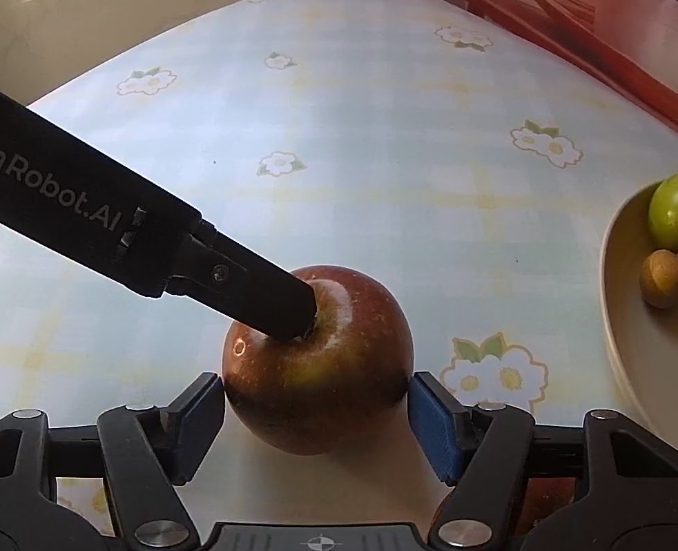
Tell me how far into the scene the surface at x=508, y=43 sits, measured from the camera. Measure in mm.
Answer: 376 millimetres
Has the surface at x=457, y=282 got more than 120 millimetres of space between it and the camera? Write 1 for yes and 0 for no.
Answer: 1
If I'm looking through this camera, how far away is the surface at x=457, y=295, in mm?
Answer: 231 millimetres
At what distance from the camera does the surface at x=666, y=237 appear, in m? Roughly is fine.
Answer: 0.22 metres
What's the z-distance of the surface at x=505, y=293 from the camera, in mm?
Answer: 232 millimetres
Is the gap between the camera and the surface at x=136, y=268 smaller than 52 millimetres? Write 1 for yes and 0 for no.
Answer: 0
